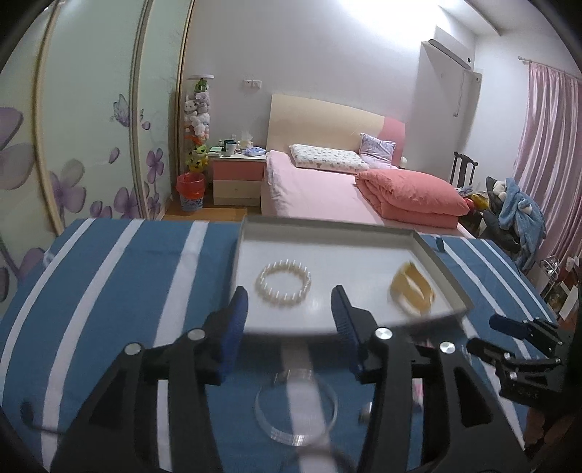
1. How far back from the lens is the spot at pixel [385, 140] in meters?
2.076 meters
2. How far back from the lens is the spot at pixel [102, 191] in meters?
0.816 meters
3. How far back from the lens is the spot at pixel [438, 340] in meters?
0.221 meters
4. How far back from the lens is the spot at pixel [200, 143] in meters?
1.760 meters
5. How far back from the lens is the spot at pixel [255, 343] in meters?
0.197 meters
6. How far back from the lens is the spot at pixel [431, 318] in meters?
0.210 meters
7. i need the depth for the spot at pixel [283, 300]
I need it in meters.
0.255 meters
